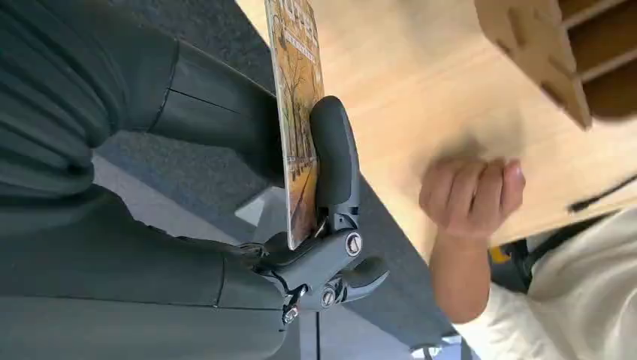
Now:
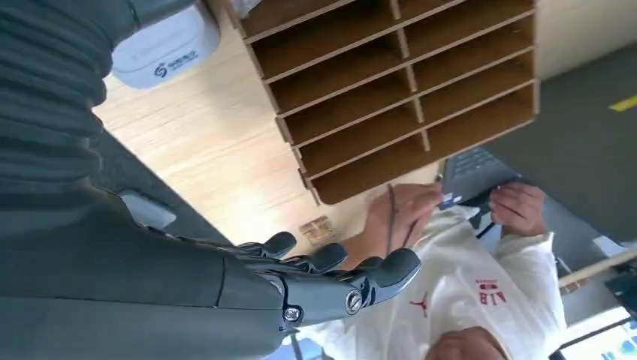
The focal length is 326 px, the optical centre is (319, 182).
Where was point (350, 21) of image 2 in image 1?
out of view
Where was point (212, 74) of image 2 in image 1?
out of view
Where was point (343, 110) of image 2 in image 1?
out of view
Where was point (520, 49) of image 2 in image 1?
out of view
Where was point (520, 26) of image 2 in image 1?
out of view
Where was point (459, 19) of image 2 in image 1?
out of view
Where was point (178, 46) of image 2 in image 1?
out of view
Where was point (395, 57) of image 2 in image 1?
out of view
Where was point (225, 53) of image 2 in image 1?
out of view
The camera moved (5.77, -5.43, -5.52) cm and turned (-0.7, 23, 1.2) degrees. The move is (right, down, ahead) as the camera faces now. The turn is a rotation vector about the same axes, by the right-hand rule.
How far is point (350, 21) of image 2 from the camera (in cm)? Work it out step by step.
Match in image 1: out of view, so can't triangulate
Estimated depth ~ 22.6 cm
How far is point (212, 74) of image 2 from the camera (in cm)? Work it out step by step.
Match in image 1: out of view, so can't triangulate
Estimated depth ~ 29.2 cm
